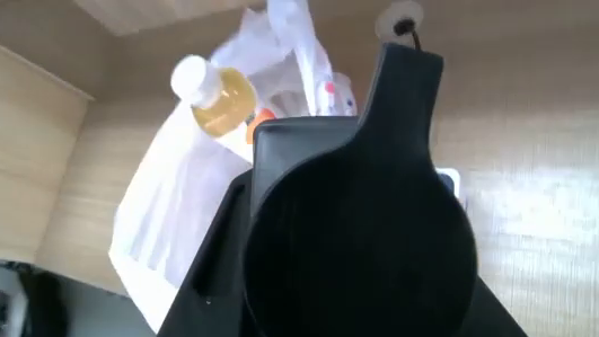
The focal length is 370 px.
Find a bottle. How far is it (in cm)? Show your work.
Pixel: (213, 89)
Edges: (201, 126), (223, 67)
Size in the image = sqrt((223 - 201)^2 + (126 - 67)^2) = 63 px
Actual size ≈ 5.6 cm
Depth = focal length * actual size / size in the image = 370 * 5.6 / 63 = 32.9 cm
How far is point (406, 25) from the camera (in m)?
0.432
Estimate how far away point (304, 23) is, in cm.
37.7
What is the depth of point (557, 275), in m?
0.307
